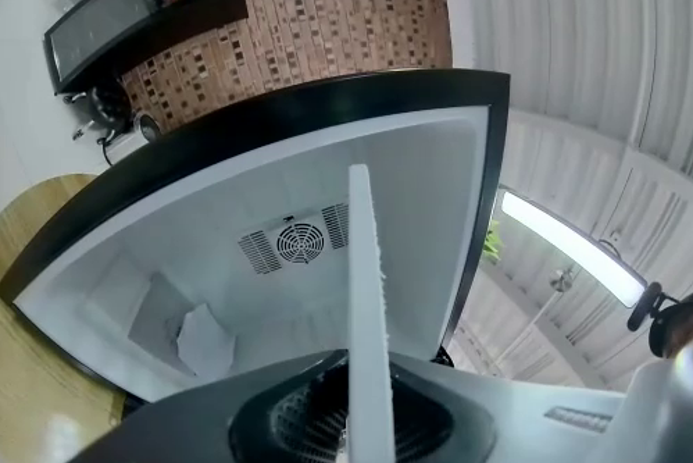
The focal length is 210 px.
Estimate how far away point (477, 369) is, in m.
2.696
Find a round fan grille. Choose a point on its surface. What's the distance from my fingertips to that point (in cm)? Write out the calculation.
Where the fingertips would meet: at (368, 351), depth ≈ 11.0 cm
Round fan grille: at (299, 245), depth ≈ 33.2 cm
Forward = object depth − fingertip depth = 33.2 − 11.0 = 22.2 cm
Right of the fingertips ≈ -9.6 cm
Down from the fingertips ≈ -6.9 cm
Straight-line distance = √(forward² + right² + down²) = √(22.2² + (-9.6)² + (-6.9)²) = 25.2 cm
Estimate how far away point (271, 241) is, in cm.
31.1
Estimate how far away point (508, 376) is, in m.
2.284
